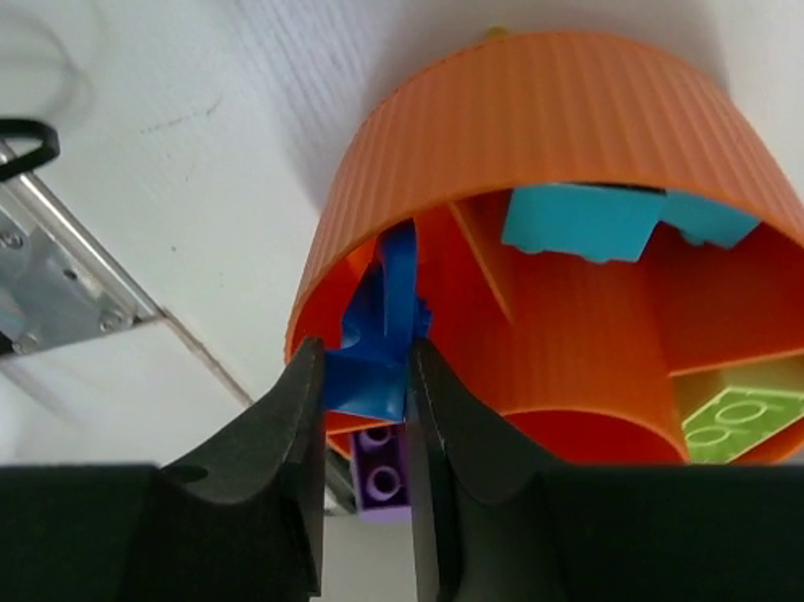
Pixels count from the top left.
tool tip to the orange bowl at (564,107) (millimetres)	72
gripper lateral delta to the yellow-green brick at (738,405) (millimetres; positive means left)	-98
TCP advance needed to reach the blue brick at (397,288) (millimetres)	6
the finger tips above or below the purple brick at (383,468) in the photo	above
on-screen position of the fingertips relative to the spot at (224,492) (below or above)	above
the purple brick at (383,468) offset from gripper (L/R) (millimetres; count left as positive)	-4
